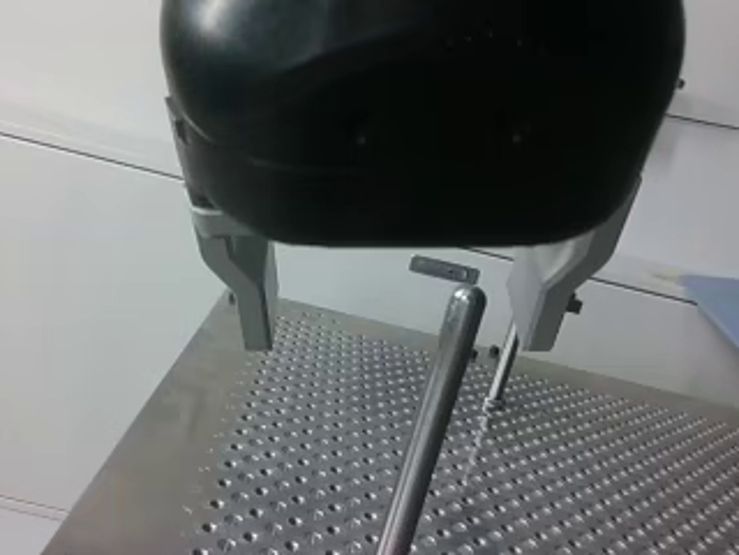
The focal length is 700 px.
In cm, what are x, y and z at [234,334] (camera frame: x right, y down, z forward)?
(-11.4, 4.8, 58.5)

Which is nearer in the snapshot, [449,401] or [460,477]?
[449,401]

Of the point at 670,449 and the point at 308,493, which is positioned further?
the point at 670,449

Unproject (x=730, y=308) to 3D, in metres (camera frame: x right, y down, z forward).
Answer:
(0.565, 0.049, 1.123)

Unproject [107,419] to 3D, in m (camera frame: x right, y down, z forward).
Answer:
(-0.473, 0.256, 1.246)

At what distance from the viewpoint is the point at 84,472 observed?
4.178ft

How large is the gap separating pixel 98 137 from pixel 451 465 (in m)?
0.950

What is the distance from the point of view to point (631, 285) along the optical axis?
118.7 cm

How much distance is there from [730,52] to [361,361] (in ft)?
3.532

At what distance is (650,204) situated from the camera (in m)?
1.373

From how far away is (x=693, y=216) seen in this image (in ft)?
4.510

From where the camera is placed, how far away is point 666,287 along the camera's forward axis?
1201 millimetres

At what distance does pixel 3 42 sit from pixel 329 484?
1.195m

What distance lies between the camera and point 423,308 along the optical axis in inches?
46.95

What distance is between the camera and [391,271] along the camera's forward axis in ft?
3.862

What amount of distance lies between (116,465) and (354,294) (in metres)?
0.841

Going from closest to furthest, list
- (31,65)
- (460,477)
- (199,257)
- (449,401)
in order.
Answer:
(449,401), (460,477), (199,257), (31,65)

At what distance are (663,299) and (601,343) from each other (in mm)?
123

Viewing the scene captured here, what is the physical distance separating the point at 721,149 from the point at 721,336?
0.374 meters

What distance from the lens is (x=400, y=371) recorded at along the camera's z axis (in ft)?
1.978

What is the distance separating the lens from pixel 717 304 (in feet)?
3.736

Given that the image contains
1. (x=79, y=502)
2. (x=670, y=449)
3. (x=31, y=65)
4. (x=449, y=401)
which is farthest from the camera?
(x=31, y=65)

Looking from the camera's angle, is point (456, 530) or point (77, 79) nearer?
point (456, 530)
